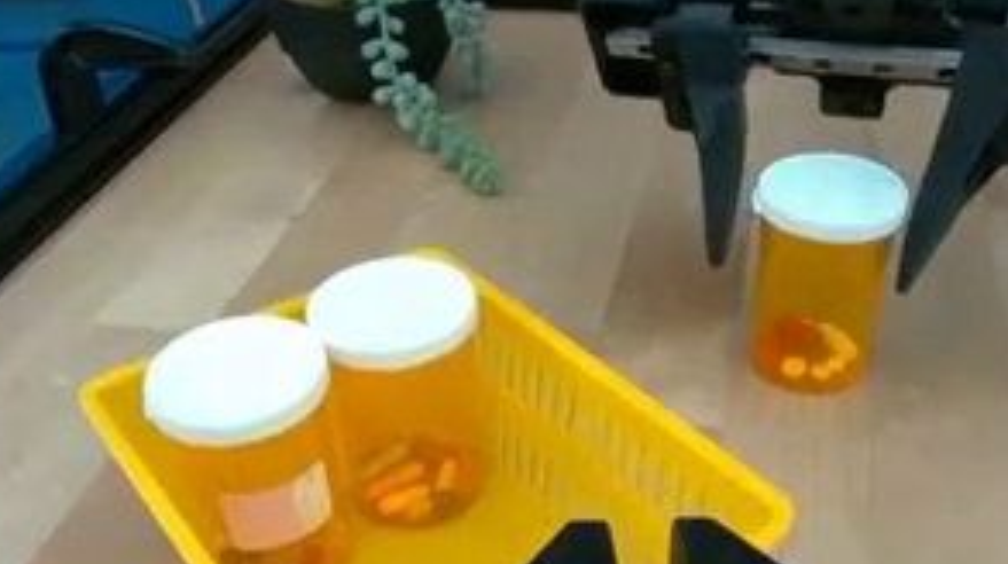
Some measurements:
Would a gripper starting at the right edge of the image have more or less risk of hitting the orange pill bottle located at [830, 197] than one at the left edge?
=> more
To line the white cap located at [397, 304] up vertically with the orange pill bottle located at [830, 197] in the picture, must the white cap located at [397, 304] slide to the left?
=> no
